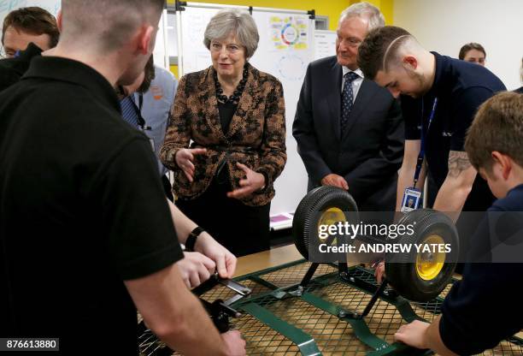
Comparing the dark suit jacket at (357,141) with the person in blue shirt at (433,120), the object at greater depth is the dark suit jacket.
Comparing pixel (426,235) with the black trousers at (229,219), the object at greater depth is the black trousers at (229,219).
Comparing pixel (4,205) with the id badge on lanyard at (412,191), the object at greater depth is the id badge on lanyard at (412,191).
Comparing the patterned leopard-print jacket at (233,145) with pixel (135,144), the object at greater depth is the patterned leopard-print jacket at (233,145).
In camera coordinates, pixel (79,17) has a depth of 1.58 metres.
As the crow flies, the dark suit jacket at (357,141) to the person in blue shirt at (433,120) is 0.48 metres.
